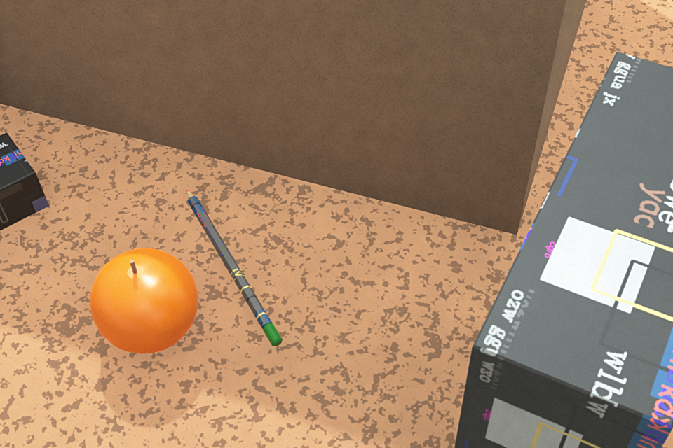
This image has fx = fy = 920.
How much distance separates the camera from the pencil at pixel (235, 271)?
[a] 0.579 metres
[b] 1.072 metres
a
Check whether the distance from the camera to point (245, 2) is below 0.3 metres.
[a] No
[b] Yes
a
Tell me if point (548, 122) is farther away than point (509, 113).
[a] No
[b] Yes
b
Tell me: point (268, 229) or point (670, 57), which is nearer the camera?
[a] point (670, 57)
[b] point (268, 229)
b
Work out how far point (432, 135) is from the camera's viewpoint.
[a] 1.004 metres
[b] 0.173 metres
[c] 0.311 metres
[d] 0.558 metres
d
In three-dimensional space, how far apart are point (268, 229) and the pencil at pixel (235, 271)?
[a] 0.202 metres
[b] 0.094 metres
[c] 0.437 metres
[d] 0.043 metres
d
